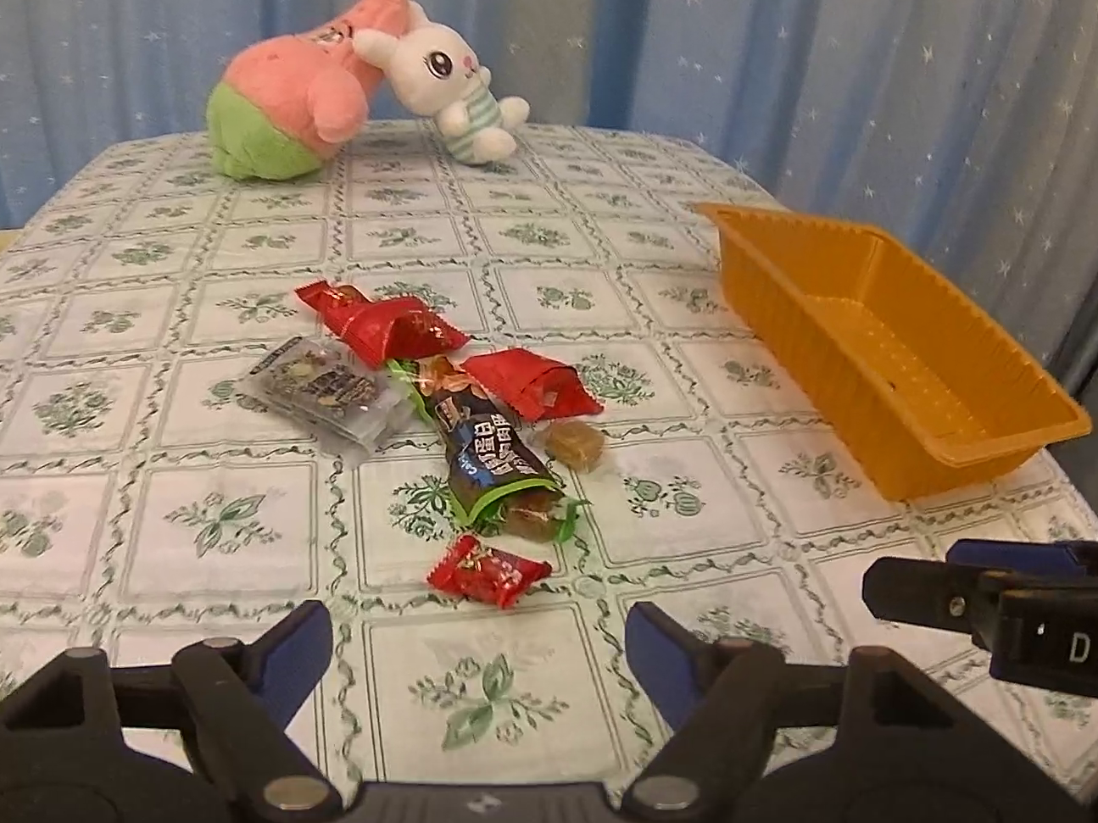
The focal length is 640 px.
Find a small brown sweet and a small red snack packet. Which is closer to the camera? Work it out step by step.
Small brown sweet: pixel (576, 444), depth ≈ 29.2 cm
Small red snack packet: pixel (473, 570), depth ≈ 23.3 cm
Comparison: 23.3 < 29.2
Closer: small red snack packet
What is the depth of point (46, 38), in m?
0.680
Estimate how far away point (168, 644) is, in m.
0.210
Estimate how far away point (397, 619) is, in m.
0.231
